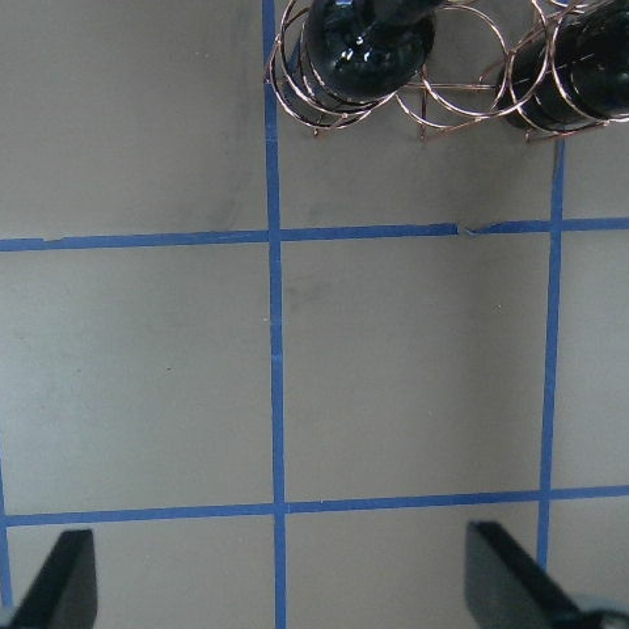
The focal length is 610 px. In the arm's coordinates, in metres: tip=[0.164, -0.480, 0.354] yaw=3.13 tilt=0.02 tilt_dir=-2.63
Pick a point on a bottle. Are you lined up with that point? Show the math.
Bottle: pixel (602, 42)
Spot straight below the gripper: (237, 349)
Offset right in the image ≈ 0.214 m
Offset up in the image ≈ 0.198 m
Image right, in the arm's axes = (cos(yaw), sin(yaw)) = (cos(3.13), sin(3.13)) = (-1.000, 0.012)
Image up, in the arm's axes = (-sin(yaw), cos(yaw)) = (-0.012, -1.000)
Move = offset right × image right + offset up × image up = 0.214 × (-1.000, 0.012) + 0.198 × (-0.012, -1.000) = (-0.216, -0.195) m
New position = tip + move = (0.164, -0.480) + (-0.216, -0.195) = (-0.052, -0.675) m
Length of the move = √((-0.216)² + (-0.195)²) = 0.291 m
Lined up (within 0.02 m)? 0.291 ≥ 0.02, so no
